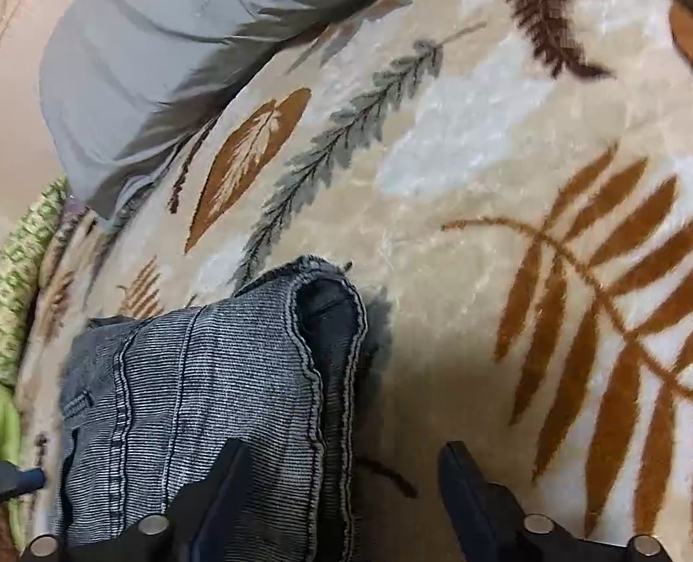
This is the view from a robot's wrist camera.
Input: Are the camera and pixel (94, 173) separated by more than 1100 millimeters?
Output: No
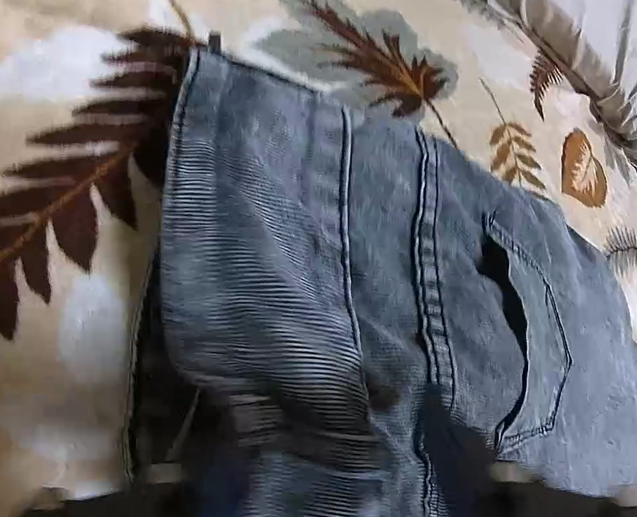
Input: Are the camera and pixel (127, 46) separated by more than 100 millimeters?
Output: Yes
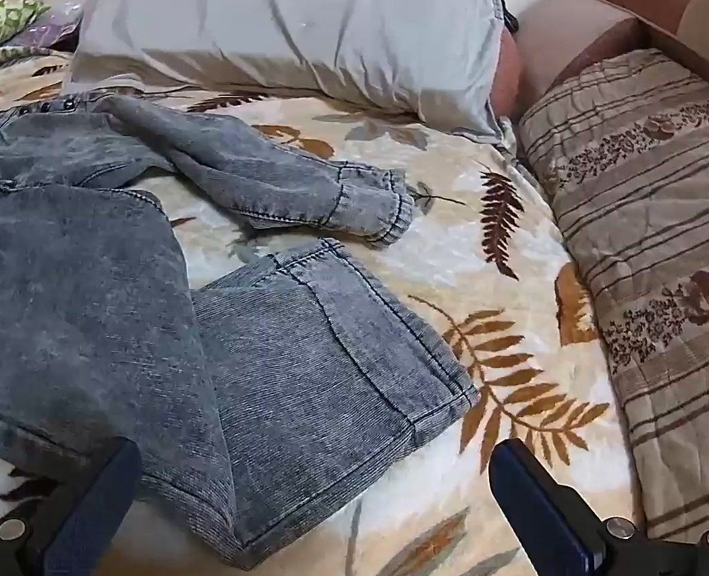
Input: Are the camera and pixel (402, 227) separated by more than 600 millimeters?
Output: No
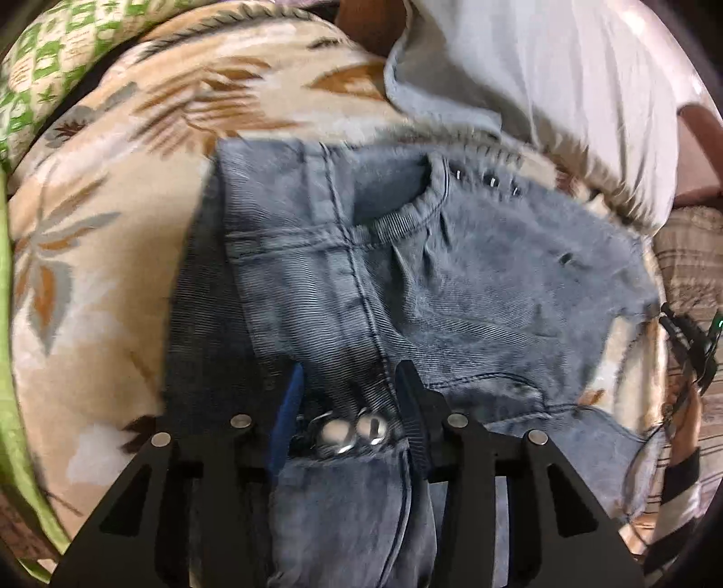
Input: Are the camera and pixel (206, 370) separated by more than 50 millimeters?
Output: Yes
